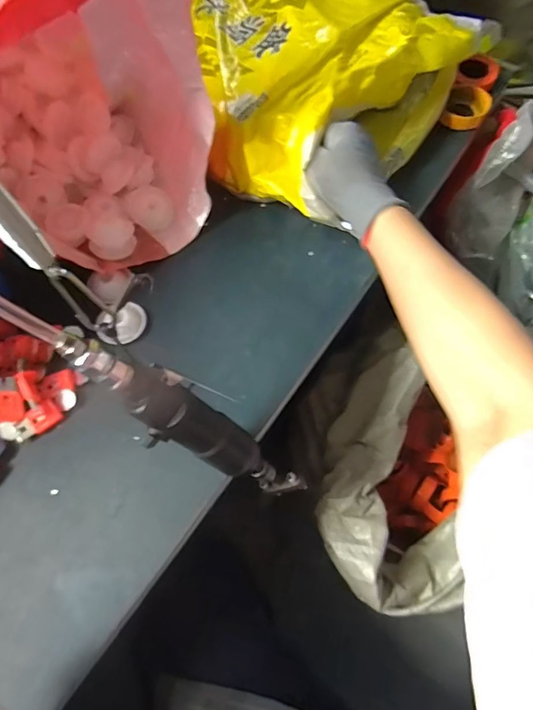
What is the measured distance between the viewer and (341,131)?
15.18 inches

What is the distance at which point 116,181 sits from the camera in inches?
18.68

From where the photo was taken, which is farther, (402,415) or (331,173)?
(402,415)

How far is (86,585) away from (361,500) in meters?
0.340

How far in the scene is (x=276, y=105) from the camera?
1.469 feet

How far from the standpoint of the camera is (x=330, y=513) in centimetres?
54.1

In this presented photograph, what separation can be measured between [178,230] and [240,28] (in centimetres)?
26.8

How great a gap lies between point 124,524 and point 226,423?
140 millimetres

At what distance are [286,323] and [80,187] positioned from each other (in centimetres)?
30.0

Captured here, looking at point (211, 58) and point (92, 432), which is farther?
point (211, 58)

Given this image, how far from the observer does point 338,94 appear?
1.343 feet

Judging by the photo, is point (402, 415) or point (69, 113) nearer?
point (69, 113)

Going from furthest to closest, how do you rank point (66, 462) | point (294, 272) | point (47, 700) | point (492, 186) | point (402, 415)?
point (492, 186) > point (402, 415) > point (294, 272) > point (66, 462) > point (47, 700)

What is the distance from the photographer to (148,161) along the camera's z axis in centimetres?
49.5

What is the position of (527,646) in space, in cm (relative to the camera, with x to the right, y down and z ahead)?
(12.7, 14.3, 20.8)

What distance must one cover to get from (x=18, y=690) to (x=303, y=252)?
0.465 m

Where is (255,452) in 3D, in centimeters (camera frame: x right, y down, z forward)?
(-0.9, 8.4, 36.0)

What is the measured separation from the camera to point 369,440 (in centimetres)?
56.8

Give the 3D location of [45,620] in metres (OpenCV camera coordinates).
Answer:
(-0.179, 0.214, 0.336)

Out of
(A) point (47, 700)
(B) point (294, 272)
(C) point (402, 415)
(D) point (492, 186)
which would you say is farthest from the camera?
(D) point (492, 186)

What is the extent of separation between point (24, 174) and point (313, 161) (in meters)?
0.314

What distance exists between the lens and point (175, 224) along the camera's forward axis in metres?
0.495

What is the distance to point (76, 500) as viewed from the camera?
37.7 centimetres
